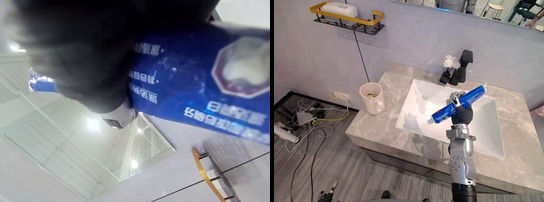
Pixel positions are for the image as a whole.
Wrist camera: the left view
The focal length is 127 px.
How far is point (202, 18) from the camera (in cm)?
6.7
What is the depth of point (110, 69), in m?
0.064
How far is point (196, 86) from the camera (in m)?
0.065
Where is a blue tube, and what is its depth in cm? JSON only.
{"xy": [198, 92], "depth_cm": 6.5}
